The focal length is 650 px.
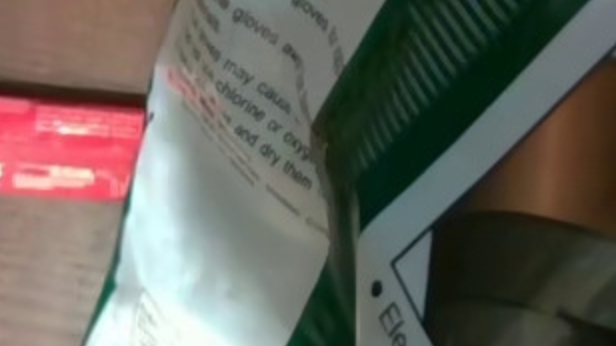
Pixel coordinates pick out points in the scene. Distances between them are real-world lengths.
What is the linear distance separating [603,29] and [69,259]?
19.3 cm

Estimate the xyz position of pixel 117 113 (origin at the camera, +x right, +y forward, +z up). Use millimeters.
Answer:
(-56, 204, 17)

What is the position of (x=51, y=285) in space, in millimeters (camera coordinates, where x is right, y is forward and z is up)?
(-82, 219, -36)

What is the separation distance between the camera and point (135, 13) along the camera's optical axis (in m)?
0.204

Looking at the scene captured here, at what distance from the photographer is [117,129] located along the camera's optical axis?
0.204 meters

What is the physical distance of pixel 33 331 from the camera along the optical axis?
0.728 ft

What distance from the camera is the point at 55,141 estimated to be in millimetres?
204

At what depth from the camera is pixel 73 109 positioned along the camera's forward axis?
20.3 centimetres

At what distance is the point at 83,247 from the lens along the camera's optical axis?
21.7 cm

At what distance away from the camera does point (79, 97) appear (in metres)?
0.209

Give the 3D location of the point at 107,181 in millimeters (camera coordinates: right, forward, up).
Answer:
(-60, 207, -3)

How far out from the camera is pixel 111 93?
0.208 meters

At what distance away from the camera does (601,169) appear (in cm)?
6.1
